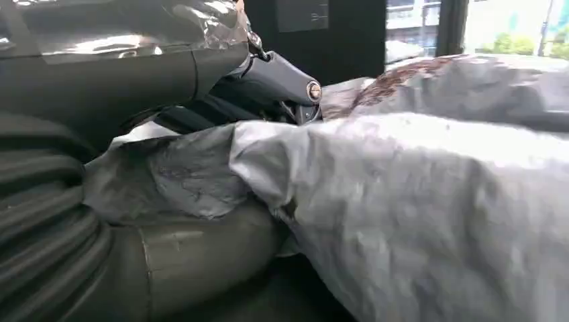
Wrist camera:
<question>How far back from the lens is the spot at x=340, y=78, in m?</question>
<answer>0.333 m</answer>
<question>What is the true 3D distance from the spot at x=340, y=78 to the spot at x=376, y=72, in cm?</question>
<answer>4.0 cm</answer>
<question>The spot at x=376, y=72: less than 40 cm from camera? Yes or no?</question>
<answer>Yes</answer>
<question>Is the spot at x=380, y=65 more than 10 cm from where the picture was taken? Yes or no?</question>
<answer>Yes</answer>
